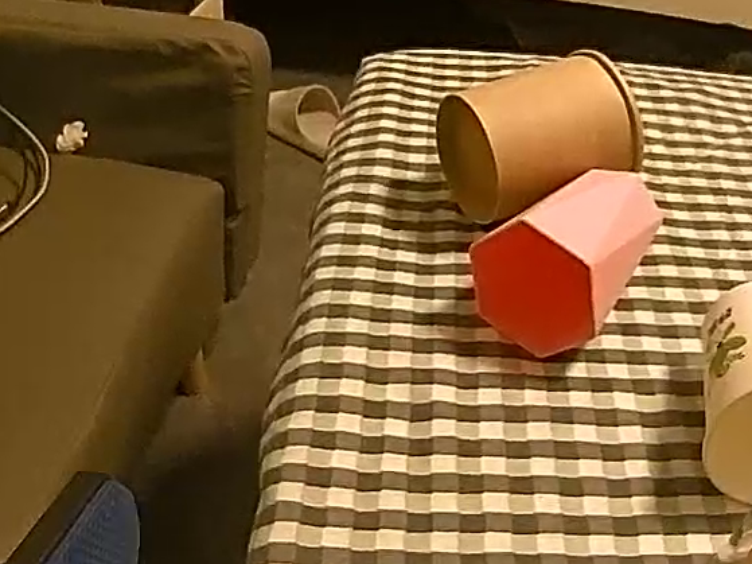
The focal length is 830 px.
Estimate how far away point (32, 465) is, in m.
0.543
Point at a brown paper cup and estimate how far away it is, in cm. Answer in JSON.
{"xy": [517, 135], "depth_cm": 41.7}
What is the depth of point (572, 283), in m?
0.353
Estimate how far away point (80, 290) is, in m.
0.691
